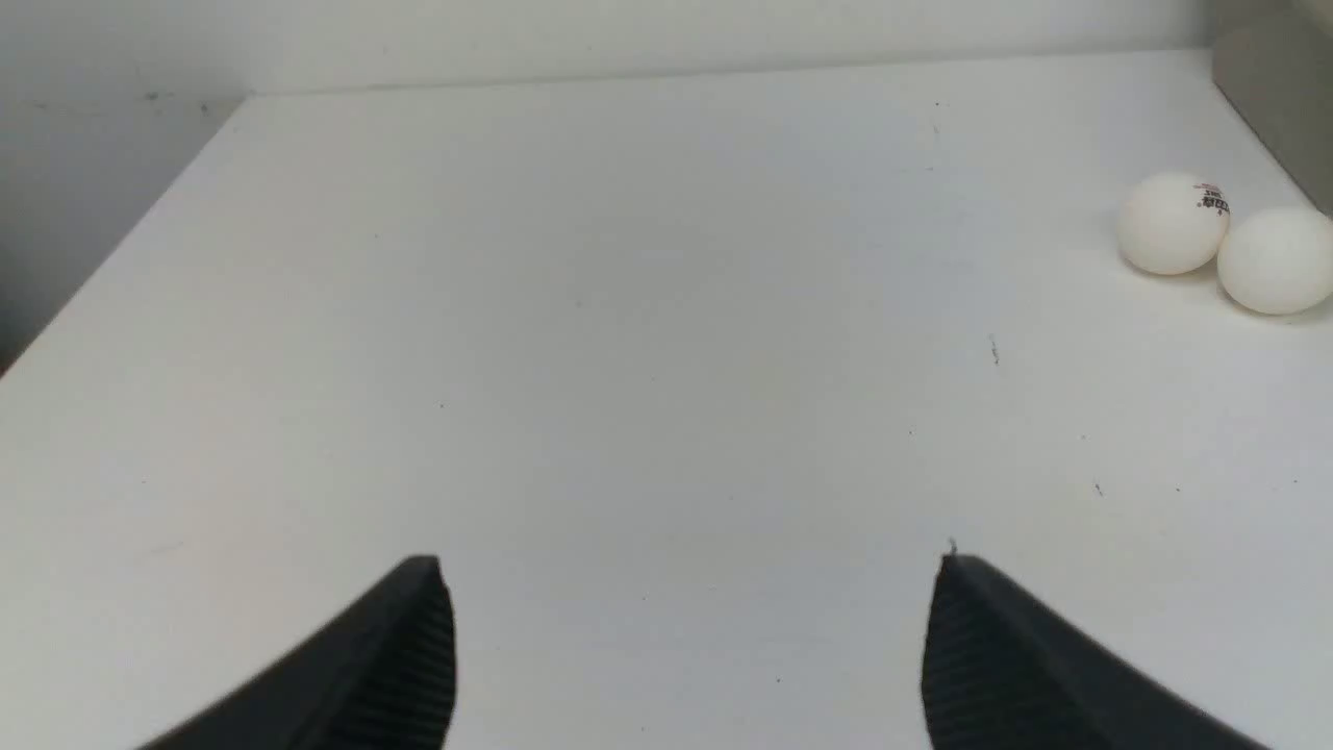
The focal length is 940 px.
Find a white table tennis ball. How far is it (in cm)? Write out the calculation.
Pixel: (1173, 225)
Edge pixels: (1149, 271), (1194, 176)
Span in the image = sqrt((1194 - 1149)**2 + (271 - 176)**2) = 105 px
True span ~ 3.9 cm
Depth = focal length * true span / span in the image = 940 * 3.9 / 105 = 34.9 cm
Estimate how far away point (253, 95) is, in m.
0.57
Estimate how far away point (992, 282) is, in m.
0.39
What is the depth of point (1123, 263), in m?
0.39
